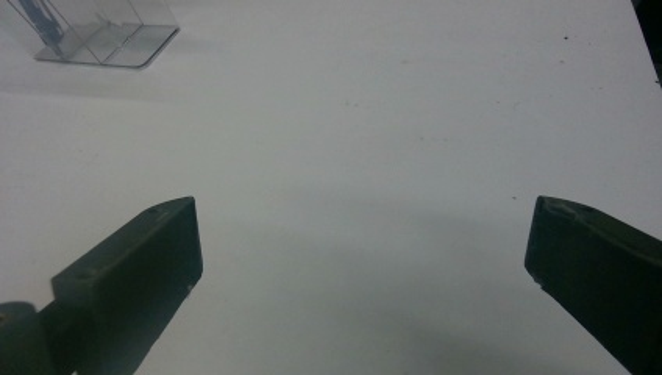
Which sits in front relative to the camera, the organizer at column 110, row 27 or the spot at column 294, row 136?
the spot at column 294, row 136
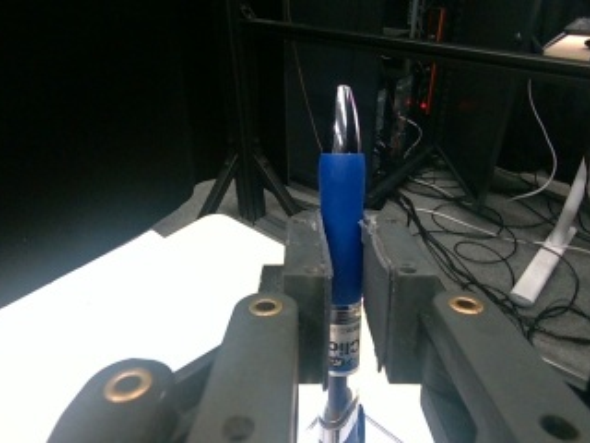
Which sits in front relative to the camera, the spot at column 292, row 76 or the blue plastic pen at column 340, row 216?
the blue plastic pen at column 340, row 216
